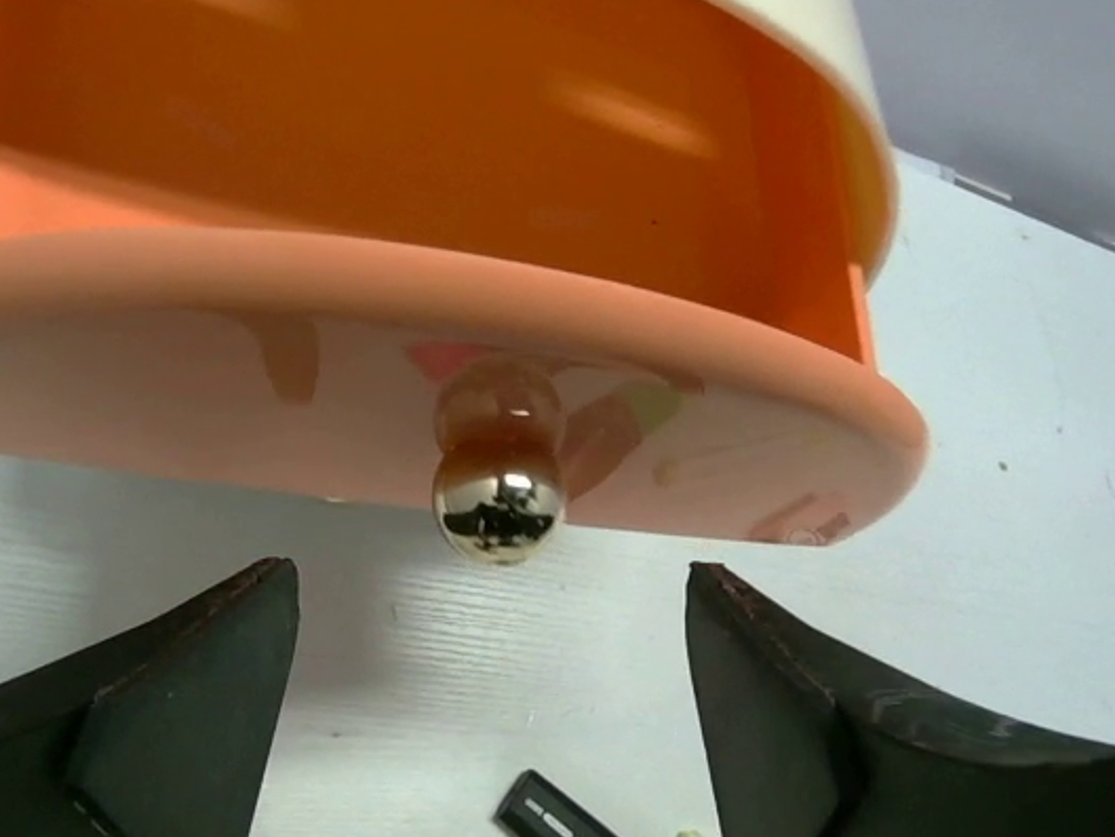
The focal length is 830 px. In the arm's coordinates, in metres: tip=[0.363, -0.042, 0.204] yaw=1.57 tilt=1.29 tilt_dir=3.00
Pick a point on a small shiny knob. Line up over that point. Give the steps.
Small shiny knob: at (498, 490)
Where the gripper would land: (487, 579)
Offset right in the image ≈ -0.007 m
Offset up in the image ≈ 0.009 m
Image right, in the arm's axes = (cos(yaw), sin(yaw)) = (cos(1.57), sin(1.57)) = (0.001, 1.000)
Image up, in the arm's axes = (-sin(yaw), cos(yaw)) = (-1.000, 0.001)
Move = offset right × image right + offset up × image up = -0.007 × (0.001, 1.000) + 0.009 × (-1.000, 0.001) = (-0.009, -0.007) m
Target = tip + move = (0.363, -0.042) + (-0.009, -0.007) = (0.354, -0.049) m
Distance to move = √((-0.009)² + (-0.007)²) = 0.011 m
Already lined up (within 0.02 m)? 0.011 < 0.02, so yes
